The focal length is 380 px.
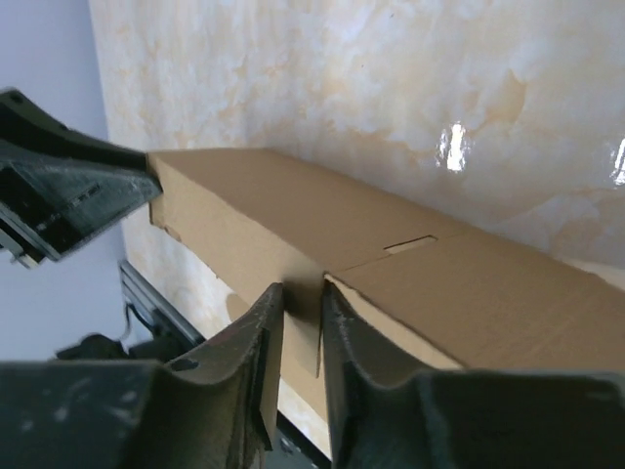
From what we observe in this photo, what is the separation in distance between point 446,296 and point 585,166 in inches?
3.06

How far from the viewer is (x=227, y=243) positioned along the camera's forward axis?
0.179 m

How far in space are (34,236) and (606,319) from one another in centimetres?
28.8

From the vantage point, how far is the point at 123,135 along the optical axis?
58.9 centimetres

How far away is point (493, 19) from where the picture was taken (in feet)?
0.504

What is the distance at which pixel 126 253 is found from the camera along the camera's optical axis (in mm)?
785

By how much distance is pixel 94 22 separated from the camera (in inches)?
23.36

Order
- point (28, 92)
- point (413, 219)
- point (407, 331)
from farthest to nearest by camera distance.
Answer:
point (28, 92), point (413, 219), point (407, 331)

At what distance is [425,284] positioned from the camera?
122 millimetres

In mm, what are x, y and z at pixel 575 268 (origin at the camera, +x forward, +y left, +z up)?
(147, -102, -12)

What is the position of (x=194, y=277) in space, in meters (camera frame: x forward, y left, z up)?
(0.471, 0.145, -0.049)

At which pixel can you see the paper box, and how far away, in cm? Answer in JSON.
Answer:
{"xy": [294, 205], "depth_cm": 17.4}

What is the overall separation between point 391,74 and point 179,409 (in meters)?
0.196

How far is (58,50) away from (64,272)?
1.278 ft

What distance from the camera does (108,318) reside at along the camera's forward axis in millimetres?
794

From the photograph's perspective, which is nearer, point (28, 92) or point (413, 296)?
point (413, 296)

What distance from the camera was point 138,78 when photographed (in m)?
0.489

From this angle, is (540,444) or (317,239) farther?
(317,239)
